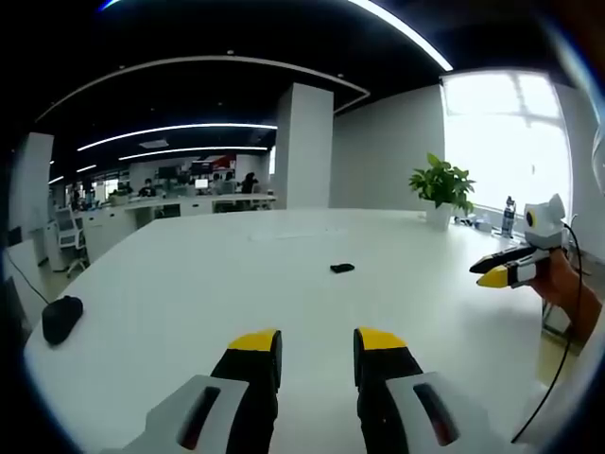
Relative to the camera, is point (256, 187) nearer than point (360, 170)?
No

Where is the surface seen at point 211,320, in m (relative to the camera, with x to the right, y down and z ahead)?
(-0.113, 0.093, 0.193)

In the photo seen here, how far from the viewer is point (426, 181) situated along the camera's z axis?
0.853 m

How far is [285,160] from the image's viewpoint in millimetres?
2741

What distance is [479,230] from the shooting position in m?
0.872

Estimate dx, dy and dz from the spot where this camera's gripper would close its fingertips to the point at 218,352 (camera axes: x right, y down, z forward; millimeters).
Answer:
(-83, 56, 25)

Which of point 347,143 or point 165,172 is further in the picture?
point 165,172

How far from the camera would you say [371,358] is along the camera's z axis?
6.9 cm

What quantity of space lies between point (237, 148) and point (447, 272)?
6.207 meters

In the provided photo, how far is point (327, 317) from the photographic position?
0.718 ft

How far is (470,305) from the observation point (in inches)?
8.55

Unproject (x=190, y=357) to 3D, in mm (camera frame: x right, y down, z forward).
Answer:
(-109, 109, 133)

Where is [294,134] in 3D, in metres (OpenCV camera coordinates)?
(-0.234, -1.453, 2.563)

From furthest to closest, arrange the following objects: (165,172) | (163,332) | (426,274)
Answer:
(165,172), (426,274), (163,332)

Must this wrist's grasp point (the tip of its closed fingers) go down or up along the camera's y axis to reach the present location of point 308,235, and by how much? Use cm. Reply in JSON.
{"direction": "up", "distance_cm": 5.5}

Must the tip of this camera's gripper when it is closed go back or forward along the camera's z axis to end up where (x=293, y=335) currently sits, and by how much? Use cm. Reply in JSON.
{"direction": "forward", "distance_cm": 6.2}

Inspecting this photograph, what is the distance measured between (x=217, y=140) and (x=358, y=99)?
4178mm

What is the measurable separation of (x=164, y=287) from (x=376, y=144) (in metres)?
3.358

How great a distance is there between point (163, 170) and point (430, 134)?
6024mm

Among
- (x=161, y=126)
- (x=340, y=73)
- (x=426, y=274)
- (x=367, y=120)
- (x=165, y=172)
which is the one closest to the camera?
(x=426, y=274)

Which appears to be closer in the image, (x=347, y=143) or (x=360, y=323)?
(x=360, y=323)

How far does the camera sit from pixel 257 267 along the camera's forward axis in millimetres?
348

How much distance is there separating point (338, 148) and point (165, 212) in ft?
11.124

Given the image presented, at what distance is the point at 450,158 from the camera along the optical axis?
1.923m

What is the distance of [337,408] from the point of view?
0.104 m

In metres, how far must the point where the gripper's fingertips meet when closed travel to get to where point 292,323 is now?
0.092

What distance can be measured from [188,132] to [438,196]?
5929mm
